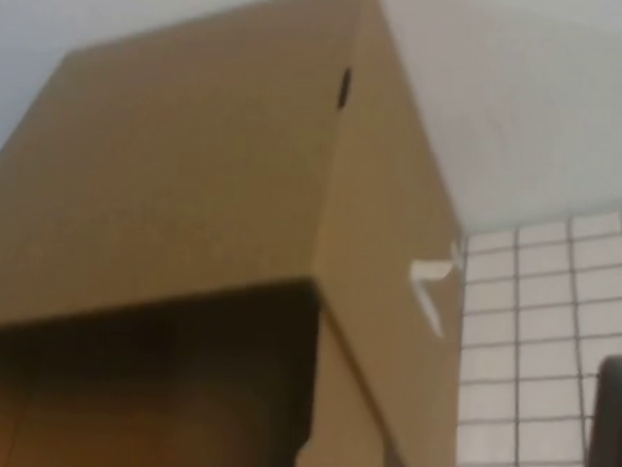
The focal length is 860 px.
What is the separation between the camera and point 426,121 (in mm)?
729

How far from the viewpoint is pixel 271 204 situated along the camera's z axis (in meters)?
0.47

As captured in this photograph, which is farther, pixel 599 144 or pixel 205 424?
pixel 599 144

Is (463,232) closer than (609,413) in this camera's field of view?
No

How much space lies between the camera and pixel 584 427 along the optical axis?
2.041 ft

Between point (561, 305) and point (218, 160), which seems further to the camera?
point (561, 305)

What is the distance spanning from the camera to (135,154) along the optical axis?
1.835 ft

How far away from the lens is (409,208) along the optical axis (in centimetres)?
59.5

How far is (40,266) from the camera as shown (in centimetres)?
49.9

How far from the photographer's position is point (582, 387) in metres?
0.65

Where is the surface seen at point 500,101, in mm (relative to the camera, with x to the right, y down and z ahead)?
(156, -109, 713)

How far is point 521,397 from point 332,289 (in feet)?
1.01

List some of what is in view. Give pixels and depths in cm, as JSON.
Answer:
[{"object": "box", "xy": [168, 172], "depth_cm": 52.8}]

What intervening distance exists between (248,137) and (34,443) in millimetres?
253

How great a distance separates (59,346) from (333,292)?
0.29 m

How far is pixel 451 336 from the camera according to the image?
2.188 ft

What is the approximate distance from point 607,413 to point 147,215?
0.42 meters

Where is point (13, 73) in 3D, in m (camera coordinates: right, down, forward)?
(-0.258, -0.139, 0.760)
